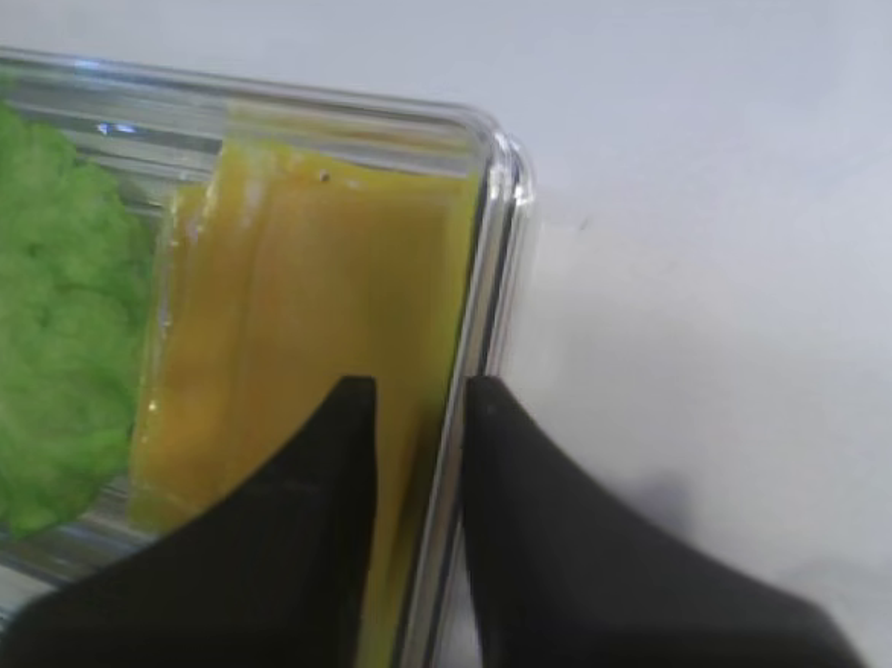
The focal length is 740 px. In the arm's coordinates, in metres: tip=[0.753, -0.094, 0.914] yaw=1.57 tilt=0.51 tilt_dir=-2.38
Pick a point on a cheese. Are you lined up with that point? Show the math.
Cheese: at (311, 286)
Going straight down, the gripper lands at: (519, 408)
Gap right in the picture ≈ -0.035 m
Gap up in the picture ≈ 0.030 m
Picture right, in the arm's axes = (cos(yaw), sin(yaw)) = (cos(1.57), sin(1.57)) = (0.001, 1.000)
Picture up, in the arm's axes = (-sin(yaw), cos(yaw)) = (-1.000, 0.001)
Move = gap right × picture right + gap up × picture up = -0.035 × (0.001, 1.000) + 0.030 × (-1.000, 0.001) = (-0.030, -0.035) m
Goal = tip + move = (0.753, -0.094) + (-0.030, -0.035) = (0.723, -0.129) m
Distance to move = √((-0.030)² + (-0.035)²) = 0.046 m
Lined up (within 0.02 m)? 0.046 ≥ 0.02, so no
